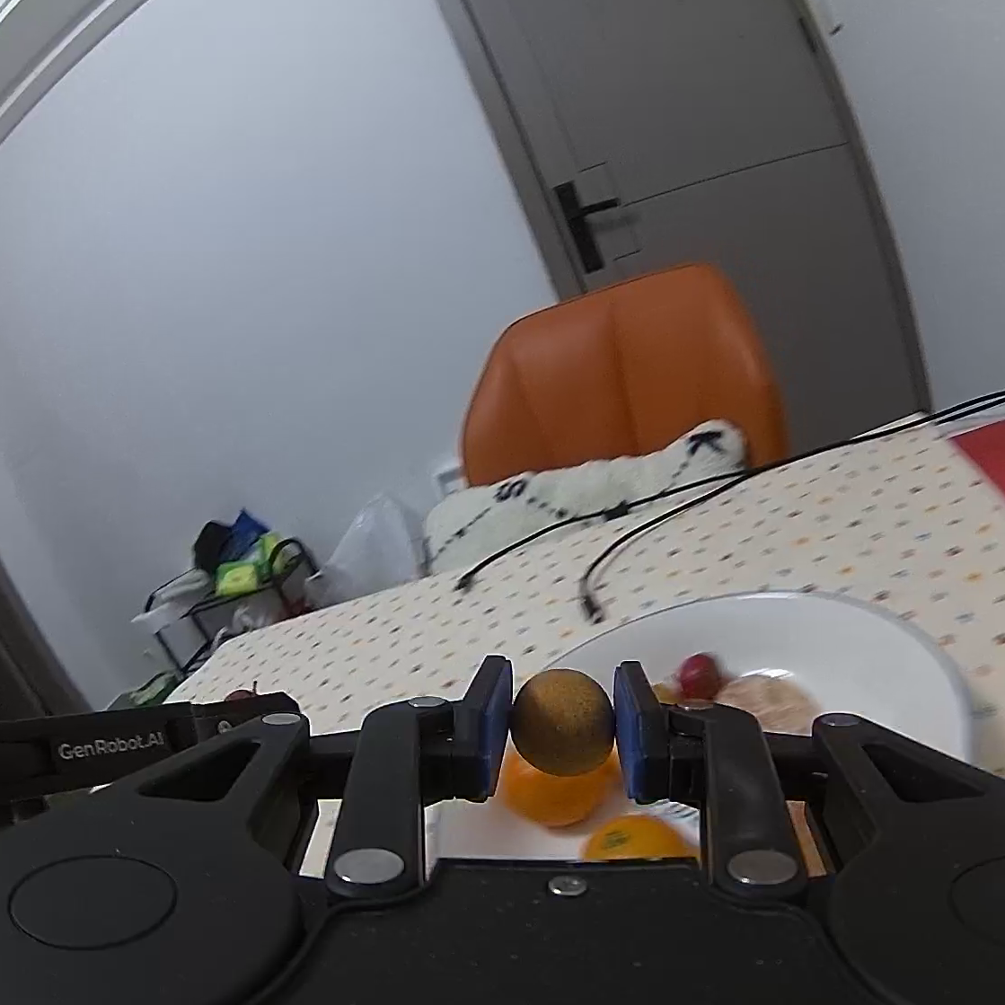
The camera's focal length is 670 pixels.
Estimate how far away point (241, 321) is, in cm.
171.0
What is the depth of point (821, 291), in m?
1.542
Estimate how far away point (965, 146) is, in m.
0.917
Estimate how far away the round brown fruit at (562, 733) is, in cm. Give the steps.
Physical size ≈ 2.1 cm
Edges: (562, 669), (562, 775)
Apparent size = 775 - 669 = 106 px
Distance from the camera = focal length · physical size / apparent size = 670 · 2.1 / 106 = 13.3 cm
